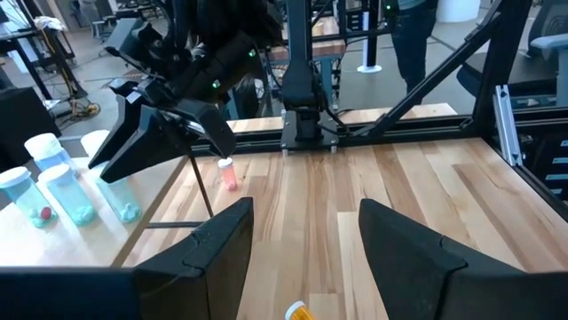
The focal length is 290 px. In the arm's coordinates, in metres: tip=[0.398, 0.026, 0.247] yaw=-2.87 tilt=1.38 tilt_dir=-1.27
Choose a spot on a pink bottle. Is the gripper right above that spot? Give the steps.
Pink bottle: at (228, 172)
Where the gripper would land: below the image
Offset right in the image ≈ -0.150 m
Offset up in the image ≈ 0.369 m
Image right, in the arm's axes = (cos(yaw), sin(yaw)) = (cos(-2.87), sin(-2.87)) = (-0.963, -0.268)
Image up, in the arm's axes = (-sin(yaw), cos(yaw)) = (0.268, -0.963)
Move = offset right × image right + offset up × image up = -0.150 × (-0.963, -0.268) + 0.369 × (0.268, -0.963) = (0.243, -0.315) m
Target = tip + move = (0.398, 0.026) + (0.243, -0.315) = (0.641, -0.289) m
Length of the move = √(0.243² + (-0.315)²) = 0.398 m
Lined up (within 0.02 m)? 0.398 ≥ 0.02, so no
